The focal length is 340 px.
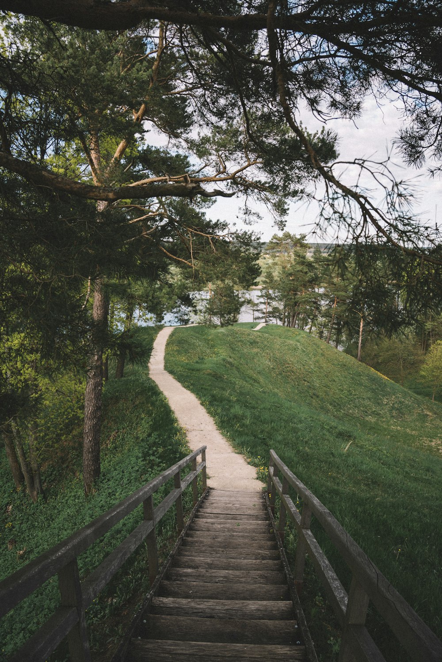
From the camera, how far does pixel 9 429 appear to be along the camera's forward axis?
23.2 ft

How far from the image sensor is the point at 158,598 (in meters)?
2.95

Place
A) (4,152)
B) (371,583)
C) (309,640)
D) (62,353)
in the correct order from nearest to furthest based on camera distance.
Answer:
(371,583) → (309,640) → (4,152) → (62,353)

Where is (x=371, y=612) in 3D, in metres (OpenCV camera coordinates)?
(1.42, 2.66, 3.16)

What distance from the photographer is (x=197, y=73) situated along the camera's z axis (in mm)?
4383

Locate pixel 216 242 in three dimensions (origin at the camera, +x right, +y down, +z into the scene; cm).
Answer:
(-13, -246, 925)

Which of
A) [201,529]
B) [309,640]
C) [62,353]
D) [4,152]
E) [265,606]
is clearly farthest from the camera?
[201,529]

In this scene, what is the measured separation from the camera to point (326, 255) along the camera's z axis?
330 centimetres

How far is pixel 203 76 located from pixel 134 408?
10.8 m

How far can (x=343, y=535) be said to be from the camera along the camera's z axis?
2.05 m

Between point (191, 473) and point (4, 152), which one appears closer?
point (4, 152)

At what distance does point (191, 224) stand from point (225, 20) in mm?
6216

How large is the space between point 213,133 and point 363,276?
644 cm

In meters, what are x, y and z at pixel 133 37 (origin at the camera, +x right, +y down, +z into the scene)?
(-1.72, -5.75, 6.57)

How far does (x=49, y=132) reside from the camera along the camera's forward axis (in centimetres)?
399

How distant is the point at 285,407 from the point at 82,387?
9233 mm

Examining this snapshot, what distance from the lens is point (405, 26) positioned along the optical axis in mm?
3041

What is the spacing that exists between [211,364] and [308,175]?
1650cm

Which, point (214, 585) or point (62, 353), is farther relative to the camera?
point (62, 353)

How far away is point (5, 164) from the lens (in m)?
3.16

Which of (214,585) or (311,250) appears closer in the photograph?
(214,585)

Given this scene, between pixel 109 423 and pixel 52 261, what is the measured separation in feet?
32.9

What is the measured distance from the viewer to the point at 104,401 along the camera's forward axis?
13906 millimetres
